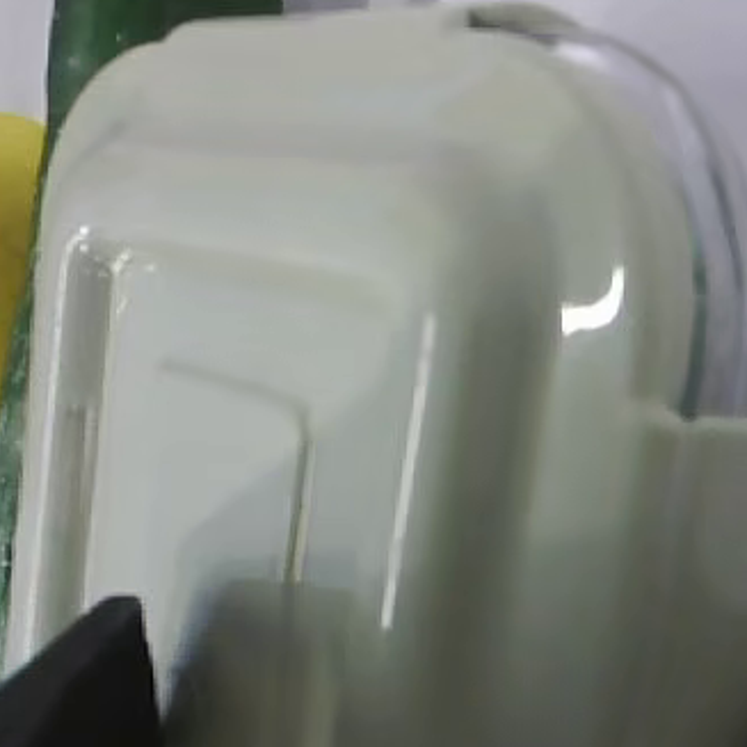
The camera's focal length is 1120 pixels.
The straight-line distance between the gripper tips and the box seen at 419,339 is 45 mm.
